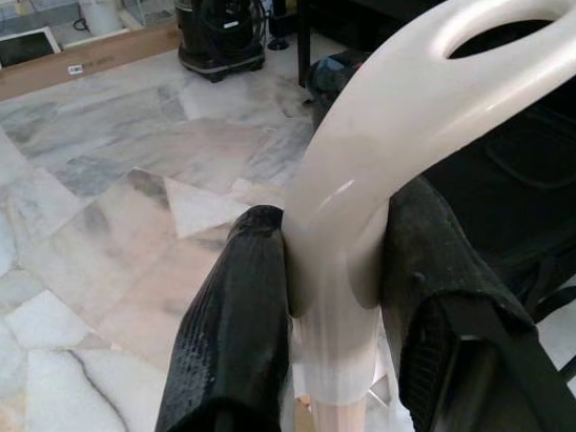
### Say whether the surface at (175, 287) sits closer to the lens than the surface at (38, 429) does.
nope

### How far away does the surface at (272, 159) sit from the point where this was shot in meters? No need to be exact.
~1.33 metres

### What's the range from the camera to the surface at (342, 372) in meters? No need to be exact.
~0.11 metres

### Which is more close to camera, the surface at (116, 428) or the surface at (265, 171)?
the surface at (116, 428)

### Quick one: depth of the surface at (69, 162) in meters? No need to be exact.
~1.37 metres

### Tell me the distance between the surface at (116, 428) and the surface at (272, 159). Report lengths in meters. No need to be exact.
~0.83 metres

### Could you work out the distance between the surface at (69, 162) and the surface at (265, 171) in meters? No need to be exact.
~0.64 metres

